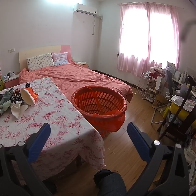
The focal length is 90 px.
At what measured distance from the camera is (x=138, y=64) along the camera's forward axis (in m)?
2.157

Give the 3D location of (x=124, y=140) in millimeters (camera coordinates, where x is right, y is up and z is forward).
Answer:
(335, -522, 1047)

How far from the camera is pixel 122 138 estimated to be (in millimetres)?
1065

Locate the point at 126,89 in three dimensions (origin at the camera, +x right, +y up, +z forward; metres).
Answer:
(0.411, 0.125, 1.302)

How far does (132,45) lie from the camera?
213.8 cm

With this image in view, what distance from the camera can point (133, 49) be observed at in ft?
7.131

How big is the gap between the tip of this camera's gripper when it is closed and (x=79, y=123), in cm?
17.8

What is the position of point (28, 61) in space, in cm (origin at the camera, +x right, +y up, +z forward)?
(-158.0, 86.8, 158.3)

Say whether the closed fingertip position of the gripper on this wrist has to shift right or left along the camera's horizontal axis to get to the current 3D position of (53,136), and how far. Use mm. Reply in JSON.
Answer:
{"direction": "left", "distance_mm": 115}

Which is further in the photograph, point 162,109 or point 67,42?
point 67,42

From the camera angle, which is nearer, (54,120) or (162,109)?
(54,120)

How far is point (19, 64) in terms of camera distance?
5.162ft

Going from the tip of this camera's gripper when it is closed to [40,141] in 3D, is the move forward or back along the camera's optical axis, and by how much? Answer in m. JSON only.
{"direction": "back", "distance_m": 0.055}

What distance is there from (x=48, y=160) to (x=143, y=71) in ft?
8.175

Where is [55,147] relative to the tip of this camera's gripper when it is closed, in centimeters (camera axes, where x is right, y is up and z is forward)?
(-10.1, -9.6, 7.6)

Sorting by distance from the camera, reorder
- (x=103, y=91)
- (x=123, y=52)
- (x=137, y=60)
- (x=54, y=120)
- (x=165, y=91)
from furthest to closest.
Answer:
(x=123, y=52), (x=137, y=60), (x=165, y=91), (x=103, y=91), (x=54, y=120)

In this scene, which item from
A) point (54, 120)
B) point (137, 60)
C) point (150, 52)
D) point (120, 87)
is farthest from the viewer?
point (137, 60)

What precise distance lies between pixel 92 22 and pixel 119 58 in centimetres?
165.4

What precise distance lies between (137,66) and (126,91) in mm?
1328

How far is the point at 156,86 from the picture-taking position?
1636mm

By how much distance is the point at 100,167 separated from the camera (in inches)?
13.47

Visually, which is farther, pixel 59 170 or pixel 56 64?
pixel 56 64

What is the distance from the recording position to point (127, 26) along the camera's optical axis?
6.492 feet

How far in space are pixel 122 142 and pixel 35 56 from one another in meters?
2.437

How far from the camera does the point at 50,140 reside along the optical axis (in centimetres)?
21.7

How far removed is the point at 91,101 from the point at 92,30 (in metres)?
3.119

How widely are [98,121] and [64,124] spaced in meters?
0.130
